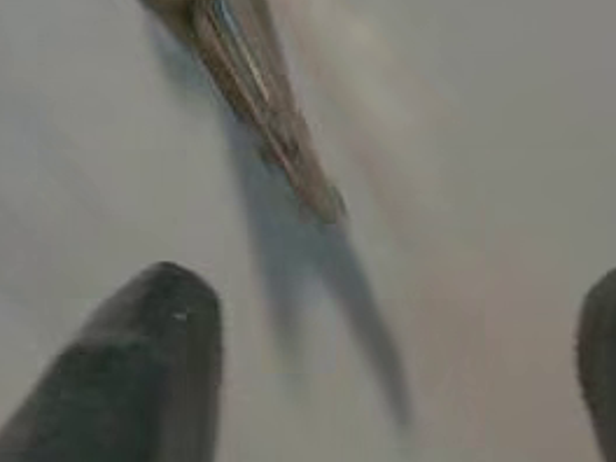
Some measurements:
For this photo, is the point at (157, 145) or the point at (346, 94) closer to the camera?
A. the point at (346, 94)
B. the point at (157, 145)
Answer:
A. the point at (346, 94)
If you stretched a string from the point at (439, 3) straight to the point at (344, 145), how long would it be?
A. 1.1 cm
B. 2.4 cm
Answer:
B. 2.4 cm
What is the true 3D distance from the point at (346, 94) to the point at (481, 171)?
Answer:
2.1 cm
I need the actual distance from the point at (500, 115) to the point at (304, 185), not the on-screen one.
A. 2.9 cm
B. 1.8 cm
Answer:
A. 2.9 cm
What's the depth of the point at (500, 115) in this frame?
A. 11.2 cm
B. 17.7 cm
Answer:
A. 11.2 cm
Estimate the camera's range to the point at (481, 171).
A. 17.9 cm
B. 11.6 cm
C. 7.5 cm
Answer:
B. 11.6 cm
Report the depth value at the point at (344, 145).
A. 7.3 cm
B. 12.6 cm
C. 21.9 cm
Answer:
B. 12.6 cm
